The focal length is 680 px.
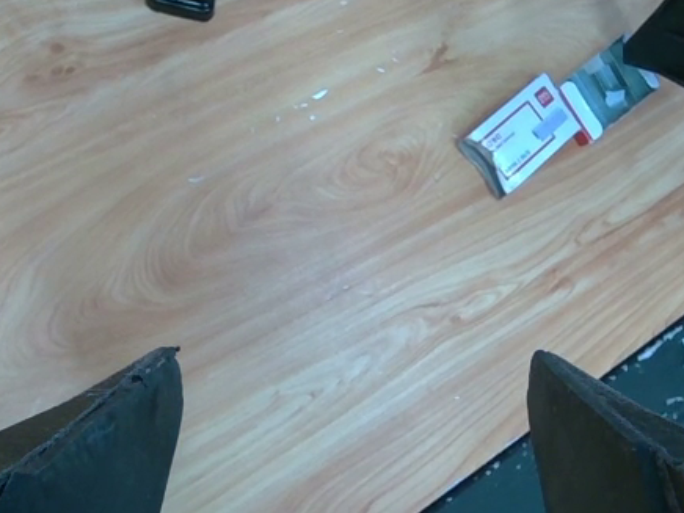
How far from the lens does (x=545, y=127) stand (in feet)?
1.25

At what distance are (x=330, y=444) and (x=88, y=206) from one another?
15.9cm

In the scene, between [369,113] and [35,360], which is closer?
[35,360]

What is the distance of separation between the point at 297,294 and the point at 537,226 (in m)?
0.15

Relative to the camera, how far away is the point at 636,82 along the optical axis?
1.347 ft

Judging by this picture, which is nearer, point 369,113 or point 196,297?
point 196,297

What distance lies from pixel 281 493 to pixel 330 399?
0.05 m

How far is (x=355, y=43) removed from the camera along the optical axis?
0.36 meters

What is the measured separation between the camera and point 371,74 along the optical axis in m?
0.36

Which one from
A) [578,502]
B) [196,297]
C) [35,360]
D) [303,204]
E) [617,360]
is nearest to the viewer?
[578,502]

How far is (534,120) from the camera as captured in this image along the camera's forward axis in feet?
1.24

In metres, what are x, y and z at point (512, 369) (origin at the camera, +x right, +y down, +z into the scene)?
(0.093, 0.062, 0.366)

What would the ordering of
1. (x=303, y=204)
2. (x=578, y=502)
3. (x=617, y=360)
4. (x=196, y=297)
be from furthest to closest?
(x=617, y=360), (x=303, y=204), (x=196, y=297), (x=578, y=502)

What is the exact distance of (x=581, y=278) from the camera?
1.274ft

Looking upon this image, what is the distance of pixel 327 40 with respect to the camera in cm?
35.9

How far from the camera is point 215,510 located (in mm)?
308

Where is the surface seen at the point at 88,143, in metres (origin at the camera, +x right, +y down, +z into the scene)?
(-0.115, -0.051, 0.314)

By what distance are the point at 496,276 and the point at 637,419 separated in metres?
0.27

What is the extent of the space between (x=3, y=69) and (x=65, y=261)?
9.0 cm

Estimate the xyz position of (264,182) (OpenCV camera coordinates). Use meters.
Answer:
(-0.038, -0.036, 0.338)

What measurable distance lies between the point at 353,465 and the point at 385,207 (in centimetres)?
13.2

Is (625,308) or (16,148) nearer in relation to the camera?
(16,148)

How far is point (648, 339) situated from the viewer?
398 millimetres
